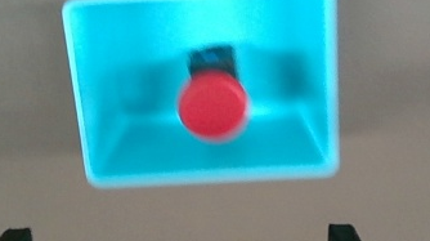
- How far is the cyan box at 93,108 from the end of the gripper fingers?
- About 5.9 inches from the cyan box at 93,108.
